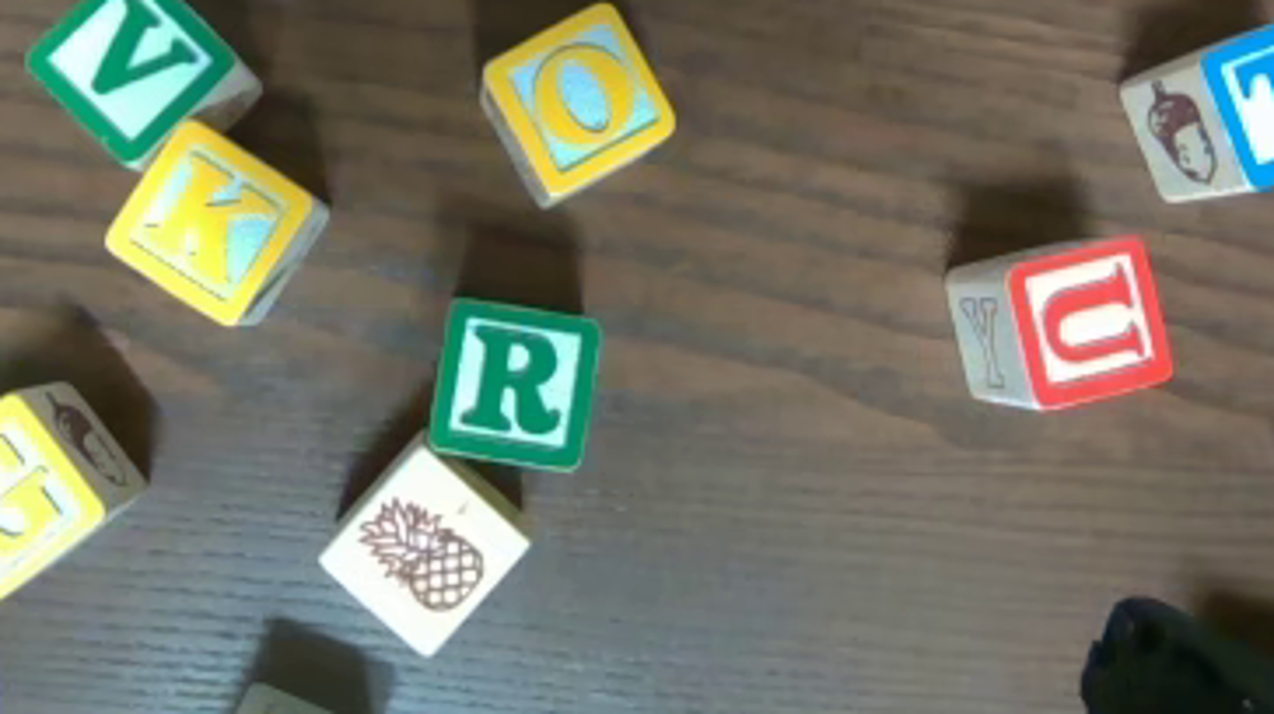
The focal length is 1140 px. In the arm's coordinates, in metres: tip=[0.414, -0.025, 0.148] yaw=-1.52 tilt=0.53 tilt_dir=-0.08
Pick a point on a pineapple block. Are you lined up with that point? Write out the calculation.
Pineapple block: at (432, 540)
Spot straight below the gripper: (472, 482)
Error right in the image ≈ -0.008 m
Error up in the image ≈ -0.012 m
Image right, in the arm's axes = (cos(yaw), sin(yaw)) = (cos(-1.52), sin(-1.52)) = (0.051, -0.999)
Image up, in the arm's axes = (-sin(yaw), cos(yaw)) = (0.999, 0.051)
Move = error right × image right + error up × image up = -0.008 × (0.051, -0.999) + (-0.012) × (0.999, 0.051) = (-0.012, 0.007) m
Target = tip + move = (0.414, -0.025) + (-0.012, 0.007) = (0.402, -0.018) m
Length of the move = √((-0.012)² + 0.007²) = 0.014 m
Lined up (within 0.02 m)? 0.014 < 0.02, so yes
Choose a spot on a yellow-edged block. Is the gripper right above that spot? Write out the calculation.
Yellow-edged block: at (215, 229)
Spot straight below the gripper: (472, 482)
Error right in the image ≈ -0.051 m
Error up in the image ≈ 0.048 m
Image right, in the arm's axes = (cos(yaw), sin(yaw)) = (cos(-1.52), sin(-1.52)) = (0.051, -0.999)
Image up, in the arm's axes = (-sin(yaw), cos(yaw)) = (0.999, 0.051)
Move = error right × image right + error up × image up = -0.051 × (0.051, -0.999) + 0.048 × (0.999, 0.051) = (0.045, 0.053) m
Target = tip + move = (0.414, -0.025) + (0.045, 0.053) = (0.459, 0.028) m
Length of the move = √(0.045² + 0.053²) = 0.070 m
Lined up (within 0.02 m)? 0.070 ≥ 0.02, so no
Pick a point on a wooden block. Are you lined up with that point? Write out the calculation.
Wooden block: at (12, 491)
Spot straight below the gripper: (472, 482)
Error right in the image ≈ -0.087 m
Error up in the image ≈ -0.003 m
Image right, in the arm's axes = (cos(yaw), sin(yaw)) = (cos(-1.52), sin(-1.52)) = (0.051, -0.999)
Image up, in the arm's axes = (-sin(yaw), cos(yaw)) = (0.999, 0.051)
Move = error right × image right + error up × image up = -0.087 × (0.051, -0.999) + (-0.003) × (0.999, 0.051) = (-0.007, 0.087) m
Target = tip + move = (0.414, -0.025) + (-0.007, 0.087) = (0.407, 0.062) m
Length of the move = √((-0.007)² + 0.087²) = 0.087 m
Lined up (within 0.02 m)? 0.087 ≥ 0.02, so no
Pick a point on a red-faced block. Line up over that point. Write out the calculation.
Red-faced block: at (1055, 309)
Spot straight below the gripper: (472, 482)
Error right in the image ≈ 0.116 m
Error up in the image ≈ 0.034 m
Image right, in the arm's axes = (cos(yaw), sin(yaw)) = (cos(-1.52), sin(-1.52)) = (0.051, -0.999)
Image up, in the arm's axes = (-sin(yaw), cos(yaw)) = (0.999, 0.051)
Move = error right × image right + error up × image up = 0.116 × (0.051, -0.999) + 0.034 × (0.999, 0.051) = (0.040, -0.114) m
Target = tip + move = (0.414, -0.025) + (0.040, -0.114) = (0.454, -0.139) m
Length of the move = √(0.040² + (-0.114)²) = 0.121 m
Already lined up (within 0.02 m)? 0.121 ≥ 0.02, so no
